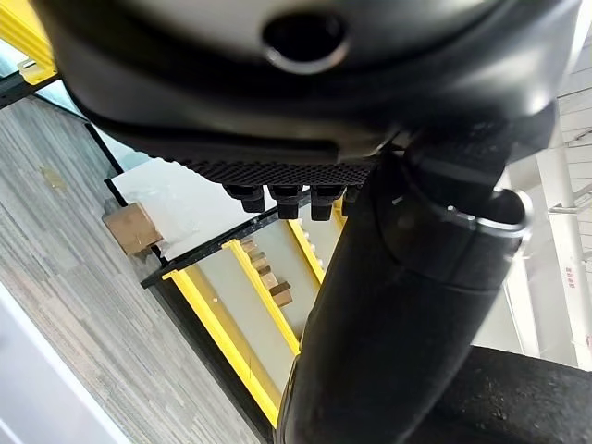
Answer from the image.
I'm trying to tell which is farther from the camera, point (x=134, y=383) or point (x=234, y=47).
point (x=134, y=383)
How much distance lies between point (x=352, y=326) and point (x=134, y=383), point to point in cm?
127.9 centimetres
Give the depth of point (x=352, y=326) relative to the camera. Answer in cm.
7.8 centimetres
Point (x=424, y=187) is less than 3 centimetres from camera, true? Return a boolean.
false
Tell me how far into the scene point (x=389, y=260) sits, measured from the camera. Answer in cm.
6.9 centimetres
In this picture, how far from the camera is point (x=368, y=138) in cm?
6.1 centimetres
